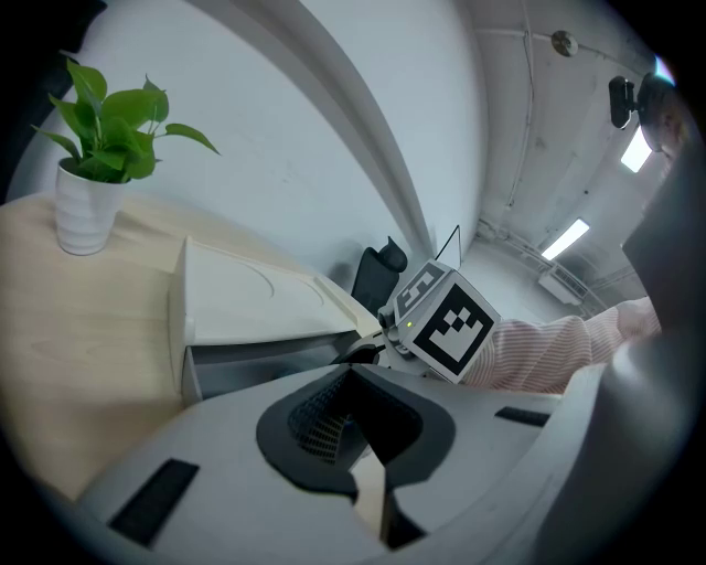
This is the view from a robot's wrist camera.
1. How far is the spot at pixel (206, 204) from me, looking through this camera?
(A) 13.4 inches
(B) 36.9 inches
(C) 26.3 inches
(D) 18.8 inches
D
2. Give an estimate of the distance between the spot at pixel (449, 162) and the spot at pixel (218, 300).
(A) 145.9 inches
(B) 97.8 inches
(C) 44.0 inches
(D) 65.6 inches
D
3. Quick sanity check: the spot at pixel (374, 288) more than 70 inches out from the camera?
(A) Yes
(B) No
B
